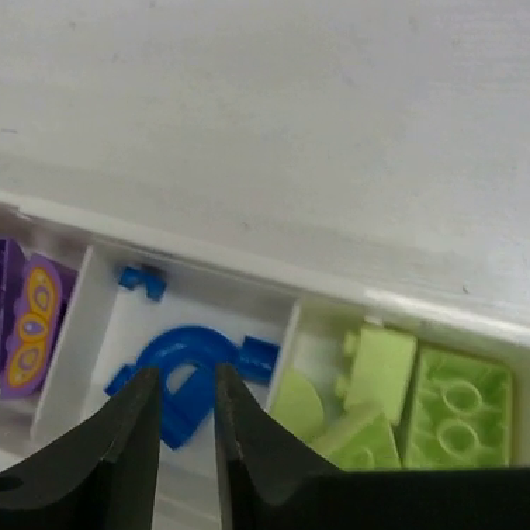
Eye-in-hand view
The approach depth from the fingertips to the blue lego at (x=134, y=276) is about 8 cm.
